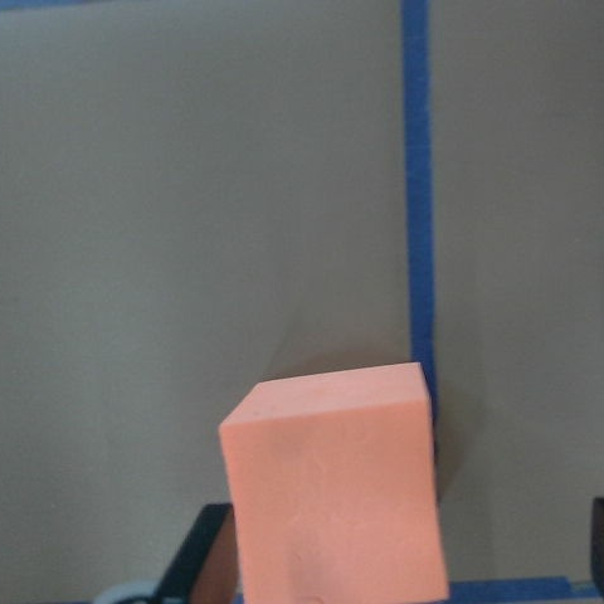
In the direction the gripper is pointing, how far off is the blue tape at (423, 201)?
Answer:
6 cm
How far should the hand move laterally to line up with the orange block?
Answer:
Left: 2 cm
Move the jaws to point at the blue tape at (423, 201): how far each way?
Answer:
Right: 1 cm, up: 9 cm
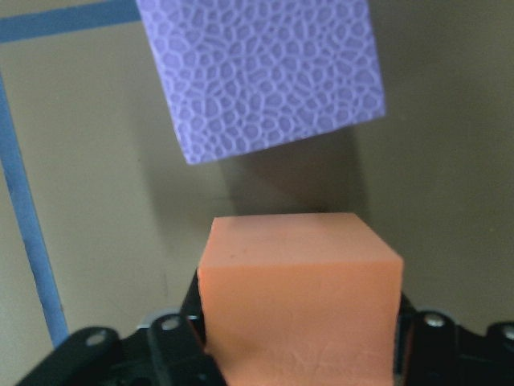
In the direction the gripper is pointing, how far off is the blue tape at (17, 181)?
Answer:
2 cm
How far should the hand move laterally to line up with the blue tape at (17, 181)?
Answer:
Left: 13 cm
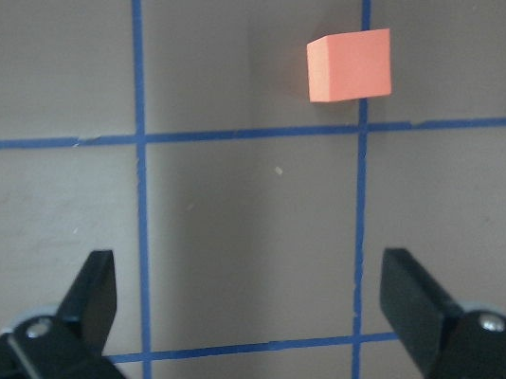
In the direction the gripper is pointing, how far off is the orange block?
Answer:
28 cm
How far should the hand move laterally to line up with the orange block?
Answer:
Right: 11 cm
